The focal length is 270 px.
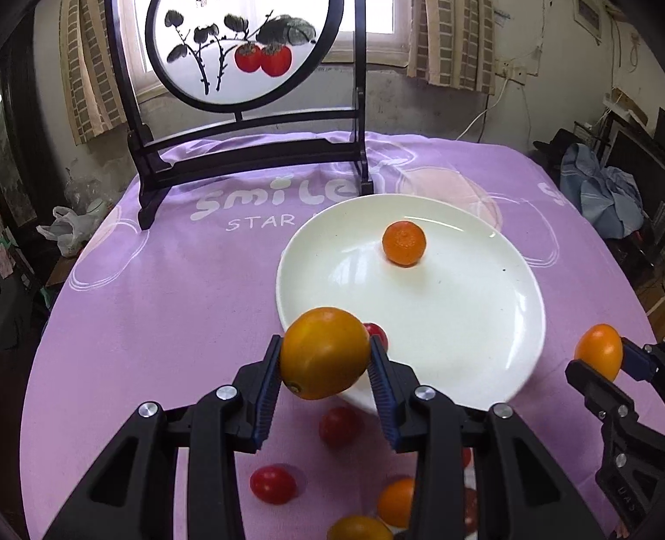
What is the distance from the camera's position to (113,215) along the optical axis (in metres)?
0.34

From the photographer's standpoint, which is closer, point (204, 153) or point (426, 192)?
point (426, 192)

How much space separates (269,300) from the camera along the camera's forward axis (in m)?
0.24

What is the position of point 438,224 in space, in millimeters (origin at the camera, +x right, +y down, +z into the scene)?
(125, -54, 296)

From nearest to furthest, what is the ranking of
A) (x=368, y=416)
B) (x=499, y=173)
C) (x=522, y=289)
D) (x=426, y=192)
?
(x=368, y=416) < (x=522, y=289) < (x=426, y=192) < (x=499, y=173)

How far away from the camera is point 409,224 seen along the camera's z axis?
0.835ft

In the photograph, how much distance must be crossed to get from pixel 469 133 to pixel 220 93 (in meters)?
1.01

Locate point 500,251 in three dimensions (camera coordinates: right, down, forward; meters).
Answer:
(0.191, -0.022, 0.259)

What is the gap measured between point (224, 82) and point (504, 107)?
1.11 metres

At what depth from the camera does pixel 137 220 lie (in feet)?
1.13

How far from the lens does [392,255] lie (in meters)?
0.26

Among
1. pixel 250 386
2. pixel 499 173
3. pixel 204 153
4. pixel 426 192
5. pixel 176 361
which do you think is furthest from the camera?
pixel 204 153

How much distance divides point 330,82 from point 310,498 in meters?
1.06

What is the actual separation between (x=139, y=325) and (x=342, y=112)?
0.36 m

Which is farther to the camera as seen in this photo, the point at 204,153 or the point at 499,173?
the point at 204,153

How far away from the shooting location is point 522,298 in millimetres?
219

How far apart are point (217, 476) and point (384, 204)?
30.3 centimetres

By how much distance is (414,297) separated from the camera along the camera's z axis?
241mm

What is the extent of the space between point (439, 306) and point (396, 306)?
42 mm

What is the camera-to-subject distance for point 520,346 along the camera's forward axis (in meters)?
0.19

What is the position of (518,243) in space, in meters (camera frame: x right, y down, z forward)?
(0.245, -0.037, 0.289)

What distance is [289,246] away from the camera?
246mm

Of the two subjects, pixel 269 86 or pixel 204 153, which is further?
pixel 204 153
